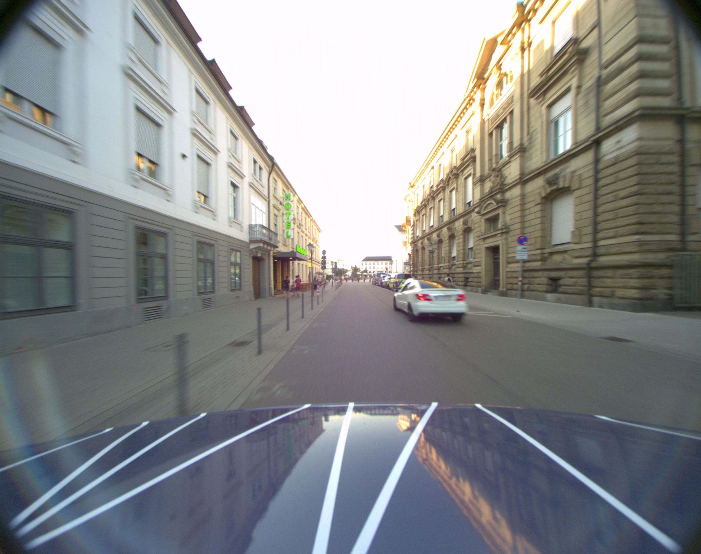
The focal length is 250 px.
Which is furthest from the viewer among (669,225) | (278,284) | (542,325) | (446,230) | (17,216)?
(446,230)

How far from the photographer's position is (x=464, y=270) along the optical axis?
2356cm

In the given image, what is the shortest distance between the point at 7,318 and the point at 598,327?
14792mm

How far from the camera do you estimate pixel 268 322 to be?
937 cm

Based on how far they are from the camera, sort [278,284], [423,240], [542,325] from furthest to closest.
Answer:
[423,240], [278,284], [542,325]

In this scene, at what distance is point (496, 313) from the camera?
1086 centimetres

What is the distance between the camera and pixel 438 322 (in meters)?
6.38

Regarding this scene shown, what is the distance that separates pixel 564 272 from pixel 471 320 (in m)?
9.77

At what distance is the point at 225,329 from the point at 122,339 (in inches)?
98.8

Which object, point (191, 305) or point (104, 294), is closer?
point (104, 294)

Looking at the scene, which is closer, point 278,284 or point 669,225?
point 669,225

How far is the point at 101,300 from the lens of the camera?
21.9 ft

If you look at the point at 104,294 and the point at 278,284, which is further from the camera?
the point at 278,284

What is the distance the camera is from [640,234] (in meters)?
9.00

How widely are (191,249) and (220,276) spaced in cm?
253

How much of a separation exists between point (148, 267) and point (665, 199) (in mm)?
18552

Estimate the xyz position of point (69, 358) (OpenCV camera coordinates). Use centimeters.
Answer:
(-595, 165, 519)

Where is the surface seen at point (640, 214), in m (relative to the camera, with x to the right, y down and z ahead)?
(10.54, -2.36, 9.00)

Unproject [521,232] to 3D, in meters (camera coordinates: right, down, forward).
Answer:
(10.47, -2.91, 15.16)

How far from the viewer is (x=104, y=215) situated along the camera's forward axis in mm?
6785

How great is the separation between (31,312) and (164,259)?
3.92 m

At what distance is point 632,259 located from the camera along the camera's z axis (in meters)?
9.27

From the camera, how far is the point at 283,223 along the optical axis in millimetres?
24603
